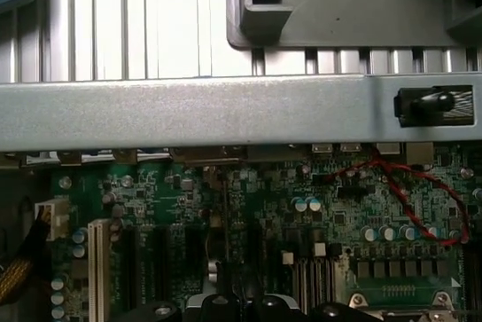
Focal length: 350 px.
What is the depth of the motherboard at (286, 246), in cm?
23.4
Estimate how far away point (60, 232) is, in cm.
22.1
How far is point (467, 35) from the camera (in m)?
0.249
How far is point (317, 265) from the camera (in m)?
0.225
